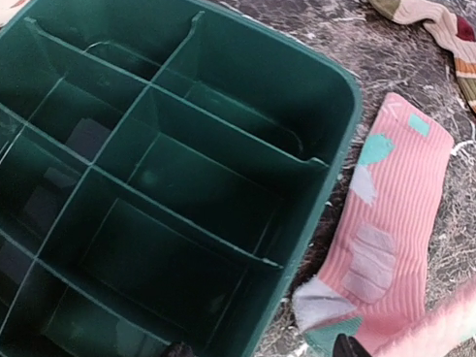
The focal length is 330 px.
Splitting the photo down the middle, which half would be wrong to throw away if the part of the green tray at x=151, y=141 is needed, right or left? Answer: left
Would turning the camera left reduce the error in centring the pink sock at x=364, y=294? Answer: no
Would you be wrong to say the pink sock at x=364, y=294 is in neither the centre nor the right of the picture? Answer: yes
